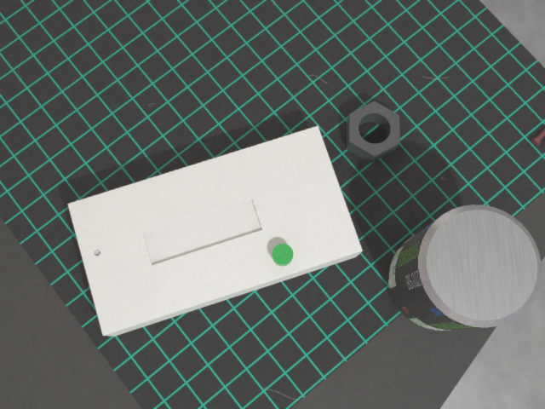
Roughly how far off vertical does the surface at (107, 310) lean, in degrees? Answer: Approx. 90°.
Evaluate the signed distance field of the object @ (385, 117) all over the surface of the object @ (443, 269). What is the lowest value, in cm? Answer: Approx. 7 cm.
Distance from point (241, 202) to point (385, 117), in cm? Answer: Approx. 13 cm.
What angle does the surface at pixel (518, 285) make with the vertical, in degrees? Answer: Approx. 90°.
